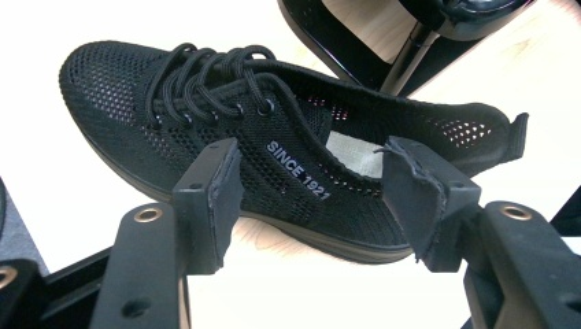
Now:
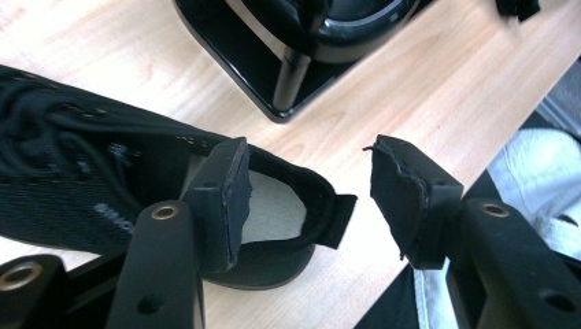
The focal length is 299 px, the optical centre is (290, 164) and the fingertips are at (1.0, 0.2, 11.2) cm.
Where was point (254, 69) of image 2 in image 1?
[358, 65]
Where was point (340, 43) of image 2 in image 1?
[472, 18]
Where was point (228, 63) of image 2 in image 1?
[335, 61]
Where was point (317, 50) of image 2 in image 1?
[446, 27]
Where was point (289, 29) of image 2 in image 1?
[430, 5]
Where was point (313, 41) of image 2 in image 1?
[446, 18]
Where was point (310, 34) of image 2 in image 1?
[446, 10]
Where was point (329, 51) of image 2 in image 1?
[458, 28]
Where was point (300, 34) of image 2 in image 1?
[437, 10]
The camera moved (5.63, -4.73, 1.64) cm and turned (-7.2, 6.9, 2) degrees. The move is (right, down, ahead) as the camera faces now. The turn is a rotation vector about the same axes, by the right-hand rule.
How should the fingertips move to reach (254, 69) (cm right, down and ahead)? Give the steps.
In image 1: (358, 65)
Lens distortion: small
Without the rotation = (358, 65) rotated by (7.2, -6.9, -2) degrees = (319, 22)
Parallax in x = 319 − 254 = 65 px
Pixels from centre = 319 − 290 = 29 px
Depth = (focal length × move right − pixels from centre × move ahead) ÷ parallax = (299 × 5.63 − 29 × 1.64) ÷ 65 = (1683.37 − 47.56) ÷ 65 = 1635.81 ÷ 65 = 25.2 cm
Right of the camera = (x − centre x) × depth ÷ focal length = (254 − 290) × 25.2 ÷ 299 = -3.0 cm
Down from the camera = (y − centre y) × depth ÷ focal length = (69 − 164) × 25.2 ÷ 299 = -8.0 cm
Offset = (right, down, depth) − fingertips = (-3.0, -8.0, 25.2) − (1.0, 0.2, 11.2) = (-4.0, -8.2, 14.0) cm
Would the fingertips close on that exact spot? no
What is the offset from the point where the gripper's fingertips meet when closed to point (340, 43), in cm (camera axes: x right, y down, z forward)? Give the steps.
In image 1: (472, 18)
Lens distortion: small
Without the rotation = (472, 18) rotated by (7.2, -6.9, -2) degrees = (431, -26)
Parallax in x = 431 − 340 = 91 px
Pixels from centre = 431 − 290 = 141 px
Depth = (focal length × move right − pixels from centre × move ahead) ÷ parallax = (299 × 5.63 − 141 × 1.64) ÷ 91 = (1683.37 − 231.24) ÷ 91 = 1452.13 ÷ 91 = 16.0 cm
Right of the camera = (x − centre x) × depth ÷ focal length = (340 − 290) × 16.0 ÷ 299 = 2.7 cm
Down from the camera = (y − centre y) × depth ÷ focal length = (43 − 164) × 16.0 ÷ 299 = -6.5 cm
Offset = (right, down, depth) − fingertips = (2.7, -6.5, 16.0) − (1.0, 0.2, 11.2) = (1.7, -6.7, 4.8) cm
Would the fingertips close on that exact spot? no
